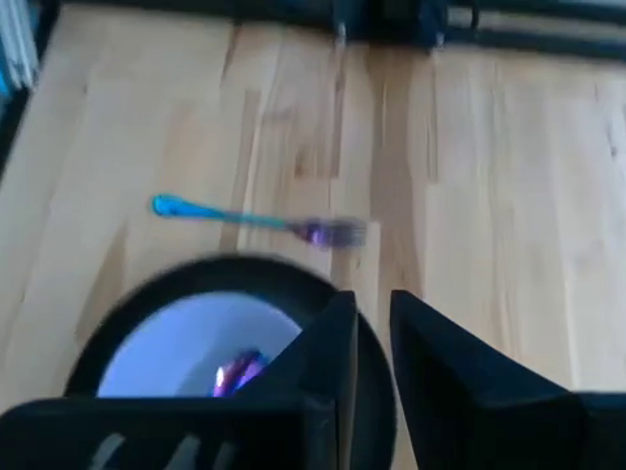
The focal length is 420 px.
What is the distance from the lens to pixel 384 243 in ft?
1.28

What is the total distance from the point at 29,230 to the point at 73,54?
0.19m

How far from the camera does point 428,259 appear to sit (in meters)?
0.39

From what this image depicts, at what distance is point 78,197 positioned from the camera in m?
0.40

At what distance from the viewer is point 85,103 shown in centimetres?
43.4

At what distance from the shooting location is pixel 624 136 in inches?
16.95

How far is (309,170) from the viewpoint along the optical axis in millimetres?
413

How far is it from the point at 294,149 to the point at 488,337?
0.25 meters

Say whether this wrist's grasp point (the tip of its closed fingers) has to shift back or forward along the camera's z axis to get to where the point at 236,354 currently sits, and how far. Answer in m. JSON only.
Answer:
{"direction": "forward", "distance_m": 0.225}

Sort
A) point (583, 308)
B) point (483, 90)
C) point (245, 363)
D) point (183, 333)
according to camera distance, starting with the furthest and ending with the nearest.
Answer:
point (483, 90), point (583, 308), point (245, 363), point (183, 333)

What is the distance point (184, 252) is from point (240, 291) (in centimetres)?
7.8

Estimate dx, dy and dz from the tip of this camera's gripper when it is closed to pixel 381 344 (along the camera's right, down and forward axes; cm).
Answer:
(3.9, 6.9, 23.1)

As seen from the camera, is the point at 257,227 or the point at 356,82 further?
the point at 356,82

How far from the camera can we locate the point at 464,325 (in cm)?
36.9

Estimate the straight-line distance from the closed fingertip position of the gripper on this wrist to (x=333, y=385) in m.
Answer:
0.05

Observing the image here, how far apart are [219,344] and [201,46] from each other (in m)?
0.32

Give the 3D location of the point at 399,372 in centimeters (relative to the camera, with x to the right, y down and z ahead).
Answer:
(2.0, 3.1, 9.4)

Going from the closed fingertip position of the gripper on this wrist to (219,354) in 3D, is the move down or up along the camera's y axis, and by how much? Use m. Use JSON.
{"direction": "down", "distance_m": 0.074}

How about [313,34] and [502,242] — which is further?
[313,34]

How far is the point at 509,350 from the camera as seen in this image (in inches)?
14.26

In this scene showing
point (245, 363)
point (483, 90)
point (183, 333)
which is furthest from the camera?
point (483, 90)

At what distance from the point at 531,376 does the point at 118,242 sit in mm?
388

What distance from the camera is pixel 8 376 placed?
1.158 ft

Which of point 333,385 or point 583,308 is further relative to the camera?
point 583,308

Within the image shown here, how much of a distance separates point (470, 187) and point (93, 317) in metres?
0.36

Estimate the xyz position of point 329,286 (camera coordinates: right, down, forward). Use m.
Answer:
(0.014, 0.042, 0.349)

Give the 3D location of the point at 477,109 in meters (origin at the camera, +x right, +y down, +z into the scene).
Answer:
(0.175, -0.133, 0.438)
